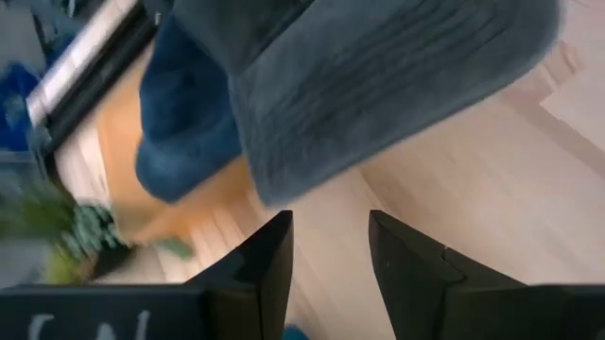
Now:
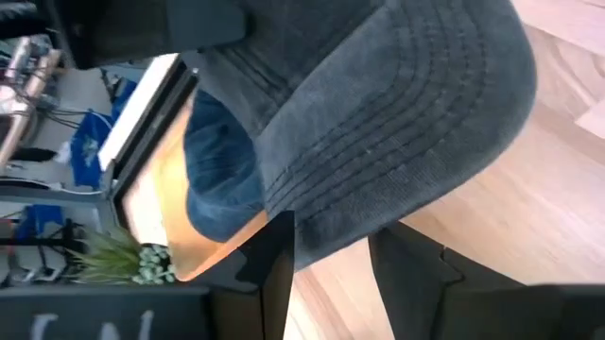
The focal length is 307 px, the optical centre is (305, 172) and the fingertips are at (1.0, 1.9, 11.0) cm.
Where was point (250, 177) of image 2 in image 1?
[220, 123]
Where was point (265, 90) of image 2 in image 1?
[271, 5]
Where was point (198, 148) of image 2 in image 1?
[156, 94]
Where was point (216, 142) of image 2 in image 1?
[178, 89]
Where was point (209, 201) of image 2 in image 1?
[166, 151]
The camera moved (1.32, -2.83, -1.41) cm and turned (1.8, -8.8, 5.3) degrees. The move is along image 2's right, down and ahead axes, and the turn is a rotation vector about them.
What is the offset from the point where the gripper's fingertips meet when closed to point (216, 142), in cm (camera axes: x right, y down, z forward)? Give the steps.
In image 1: (178, 89)
Lens distortion: small
Without the rotation = (178, 89) rotated by (-1.8, 8.8, -5.3) degrees = (225, 112)
Disparity in y = 112 - 142 = -30 px
Pixels from centre = 112 - 172 = -60 px
Depth = (focal length * move down - pixels from centre * move ahead) / disparity = (307 * (-2.83) - (-60) * (-1.41)) / (-30) = (-868.81 - 84.6) / (-30) = -953.41 / (-30) = 31.8 cm
Right of the camera = (x - centre x) * depth / focal length = (216 - 305) * 31.8 / 307 = -9.2 cm
Down from the camera = (y - centre y) * depth / focal length = (142 - 172) * 31.8 / 307 = -3.1 cm
From the fingertips = (right, down, depth) - fingertips = (-9.2, -3.1, 31.8) - (1.0, 1.9, 11.0) = (-10.2, -5.0, 20.8) cm
Between the fingers? no
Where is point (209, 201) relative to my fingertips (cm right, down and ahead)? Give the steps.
In image 1: (166, 151)
Lens distortion: small
Without the rotation = (166, 151) rotated by (-1.8, 8.8, -5.3) degrees = (219, 172)
Disparity in y = 172 - 201 = -29 px
Pixels from centre = 172 - 172 = 0 px
Depth = (focal length * move down - pixels from centre * move ahead) / disparity = (307 * (-2.83) - 0 * (-1.41)) / (-29) = (-868.81 - 0) / (-29) = -868.81 / (-29) = 30.0 cm
Right of the camera = (x - centre x) * depth / focal length = (209 - 305) * 30.0 / 307 = -9.4 cm
Down from the camera = (y - centre y) * depth / focal length = (201 - 172) * 30.0 / 307 = 2.8 cm
From the fingertips = (right, down, depth) - fingertips = (-9.4, 2.8, 30.0) - (1.0, 1.9, 11.0) = (-10.4, 0.9, 19.0) cm
Between the fingers? no
